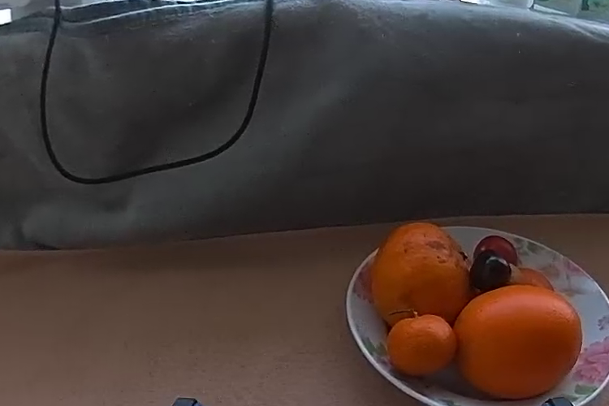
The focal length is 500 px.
If a sideways scanning beam hits the big smooth orange at [518, 341] after the small tangerine at [421, 345], is it travelling toward the right or left?
A) right
B) left

A)

To push the big smooth orange at [518, 341] off the farther of the photo's left and right edges, which side of it do I poke, right or left?
A) left
B) right

B)

